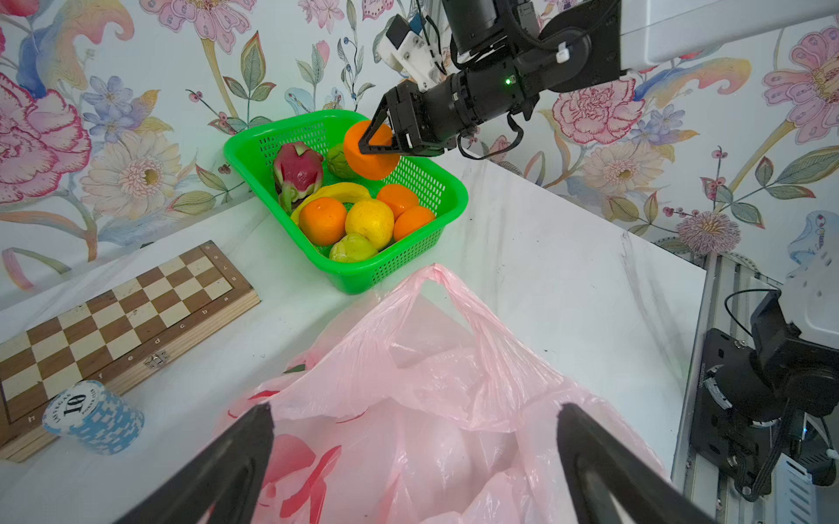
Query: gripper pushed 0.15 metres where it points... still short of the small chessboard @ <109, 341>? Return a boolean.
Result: True
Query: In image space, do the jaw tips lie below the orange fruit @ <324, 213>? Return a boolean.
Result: True.
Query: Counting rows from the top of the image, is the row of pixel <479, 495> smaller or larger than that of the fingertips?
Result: Larger.
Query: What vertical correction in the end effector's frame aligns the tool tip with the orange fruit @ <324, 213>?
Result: 0.063 metres down.
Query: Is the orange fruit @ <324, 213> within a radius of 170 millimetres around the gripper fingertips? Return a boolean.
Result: False
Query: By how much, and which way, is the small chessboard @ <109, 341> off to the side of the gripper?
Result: 0.337 metres left.
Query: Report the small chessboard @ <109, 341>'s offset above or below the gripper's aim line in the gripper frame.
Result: 0.139 metres down.
